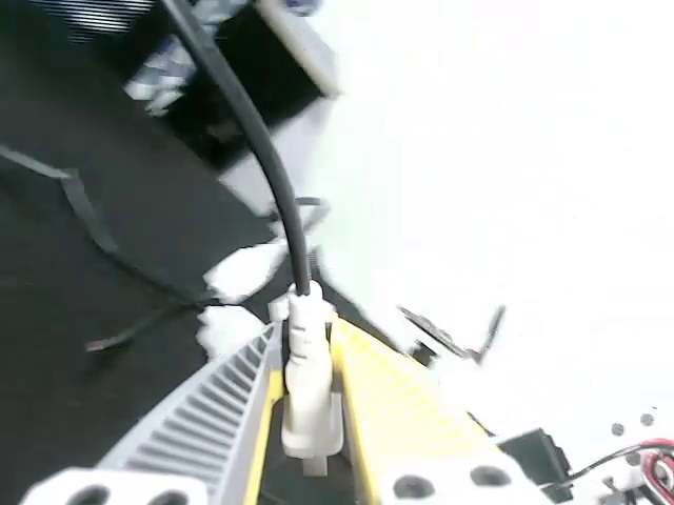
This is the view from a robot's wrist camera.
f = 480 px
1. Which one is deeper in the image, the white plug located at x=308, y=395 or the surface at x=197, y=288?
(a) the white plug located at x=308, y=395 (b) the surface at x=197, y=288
b
